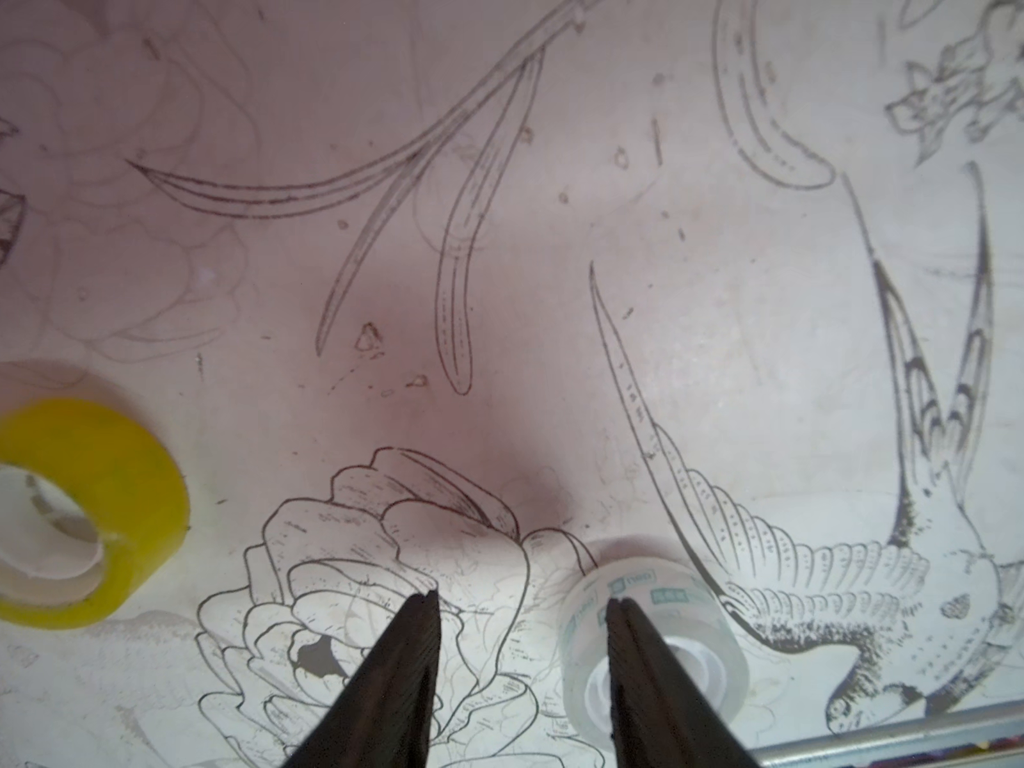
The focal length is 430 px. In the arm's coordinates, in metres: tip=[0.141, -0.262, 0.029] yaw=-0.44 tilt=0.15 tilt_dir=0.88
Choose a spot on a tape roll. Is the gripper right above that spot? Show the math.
Tape roll: at (90, 502)
Where the gripper would land: (526, 551)
Gap right in the picture ~ -0.094 m
Gap up in the picture ~ 0.025 m
Picture right, in the arm's axes = (cos(yaw), sin(yaw)) = (cos(-0.44), sin(-0.44)) = (0.905, -0.426)
Picture up, in the arm's axes = (-sin(yaw), cos(yaw)) = (0.426, 0.905)
Move = gap right * picture right + gap up * picture up = -0.094 * (0.905, -0.426) + 0.025 * (0.426, 0.905) = (-0.074, 0.063) m
New position = tip + move = (0.141, -0.262) + (-0.074, 0.063) = (0.067, -0.199) m
Length of the move = sqrt((-0.074)**2 + 0.063**2) = 0.097 m
Lined up (within 0.02 m)? 0.097 >= 0.02, so no
